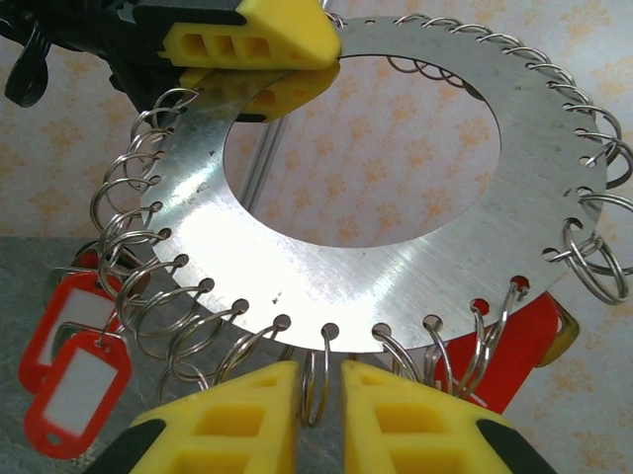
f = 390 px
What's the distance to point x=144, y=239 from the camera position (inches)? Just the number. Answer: 4.4
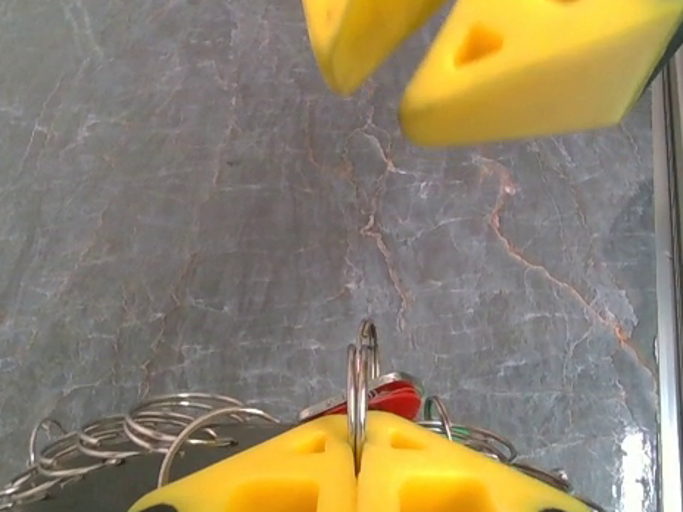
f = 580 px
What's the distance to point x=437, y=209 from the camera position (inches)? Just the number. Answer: 12.0
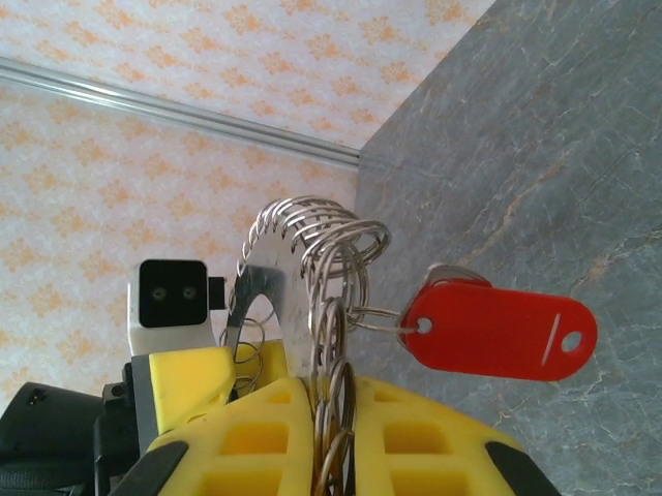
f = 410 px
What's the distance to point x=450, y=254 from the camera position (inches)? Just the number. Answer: 18.7
